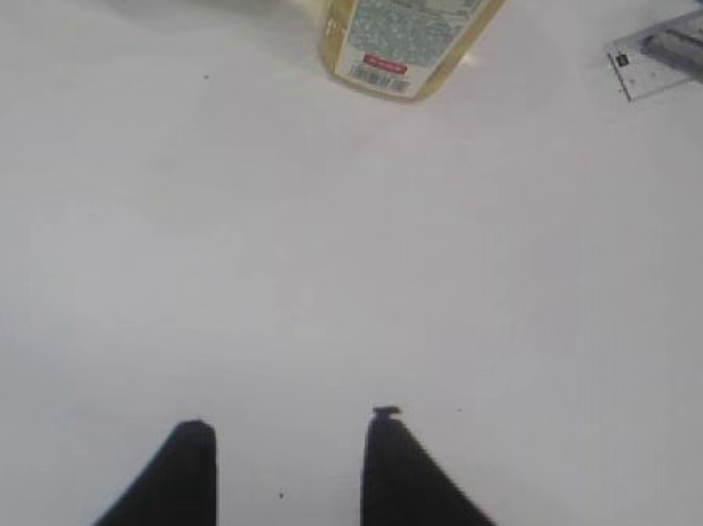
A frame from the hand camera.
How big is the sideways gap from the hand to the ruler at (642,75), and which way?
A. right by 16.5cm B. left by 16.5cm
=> A
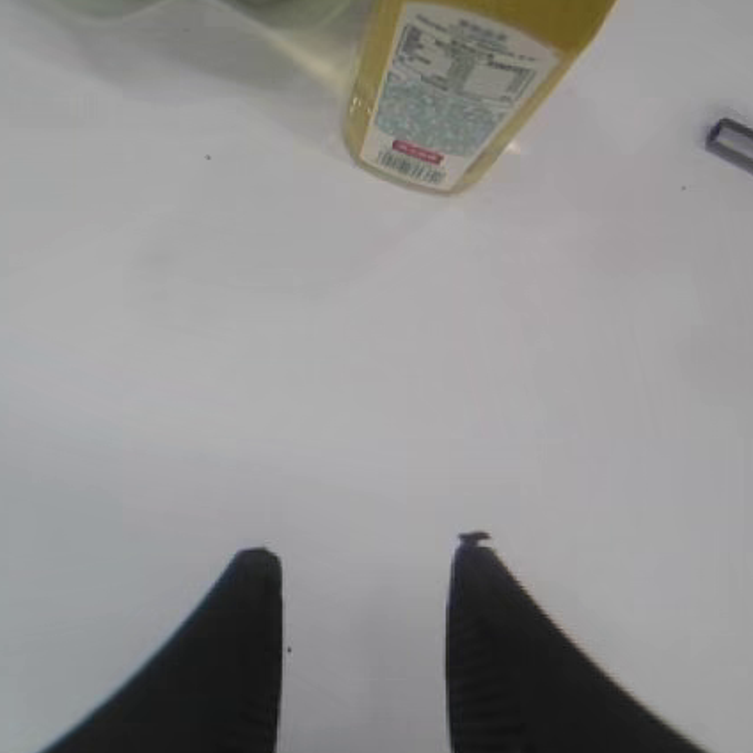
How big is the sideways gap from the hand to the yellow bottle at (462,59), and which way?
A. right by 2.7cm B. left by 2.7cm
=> A
